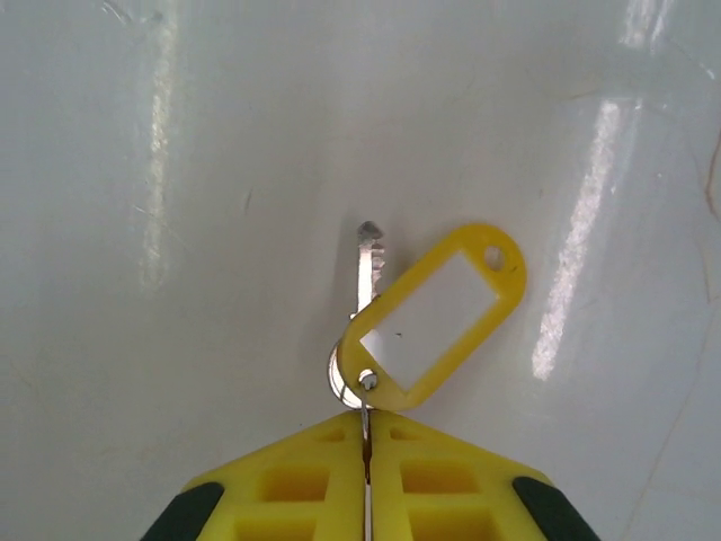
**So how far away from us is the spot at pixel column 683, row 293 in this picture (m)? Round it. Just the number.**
0.10

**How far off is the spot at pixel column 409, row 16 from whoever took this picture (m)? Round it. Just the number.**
0.09

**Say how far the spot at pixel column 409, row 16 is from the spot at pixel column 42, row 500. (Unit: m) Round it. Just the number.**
0.17

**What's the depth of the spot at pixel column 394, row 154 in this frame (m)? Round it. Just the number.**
0.10

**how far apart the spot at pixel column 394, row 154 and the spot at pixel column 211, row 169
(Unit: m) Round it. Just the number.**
0.04

